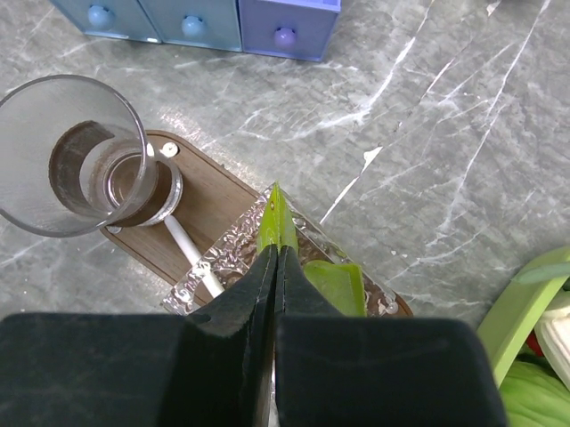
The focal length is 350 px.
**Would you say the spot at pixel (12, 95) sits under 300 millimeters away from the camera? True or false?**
true

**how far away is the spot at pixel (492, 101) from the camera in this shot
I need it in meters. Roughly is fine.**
The spot at pixel (492, 101) has a depth from the camera of 0.33 meters.

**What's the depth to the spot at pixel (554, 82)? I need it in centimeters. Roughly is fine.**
The spot at pixel (554, 82) lies at roughly 34 centimeters from the camera.

